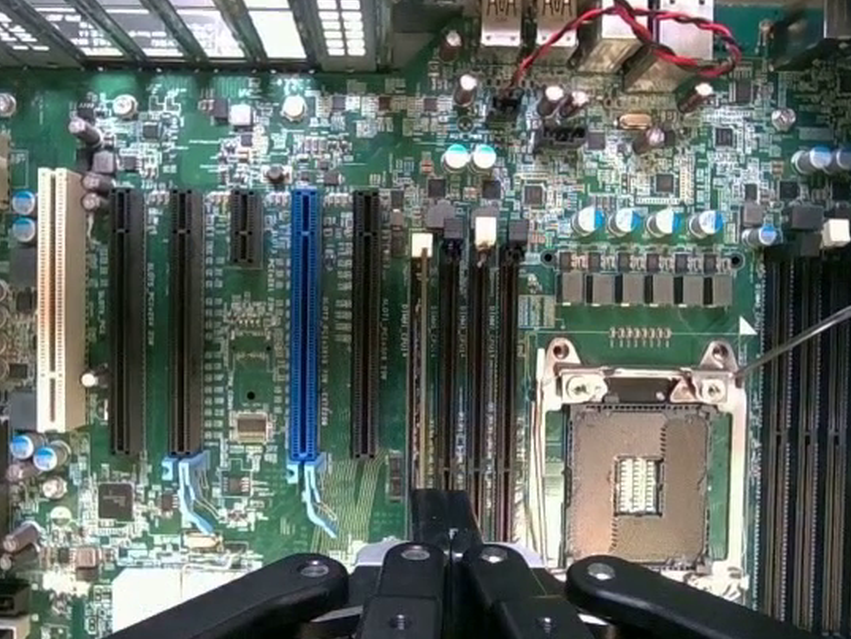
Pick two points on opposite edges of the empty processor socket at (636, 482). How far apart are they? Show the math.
Real span: about 4.7 cm
Endpoints: (573, 480), (705, 486)
Span in the image = sqrt((705 - 573)^2 + (486 - 480)^2) = 132 px
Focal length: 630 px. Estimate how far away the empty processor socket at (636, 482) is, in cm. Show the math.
Depth = focal length * real span / span in the image = 630 * 4.7 / 132 = 22.4 cm
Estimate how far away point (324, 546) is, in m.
0.218
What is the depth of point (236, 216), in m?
0.207
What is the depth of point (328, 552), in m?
0.219
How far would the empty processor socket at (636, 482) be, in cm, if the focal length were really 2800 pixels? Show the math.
Depth = focal length * real span / span in the image = 2800 * 4.7 / 132 = 99.7 cm
